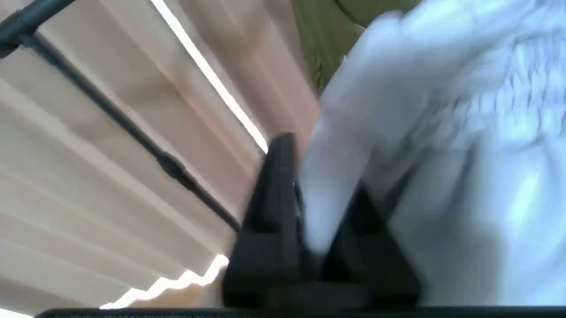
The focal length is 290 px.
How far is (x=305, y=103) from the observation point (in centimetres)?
83.2

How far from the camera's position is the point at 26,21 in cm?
34.2

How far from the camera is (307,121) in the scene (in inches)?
34.48
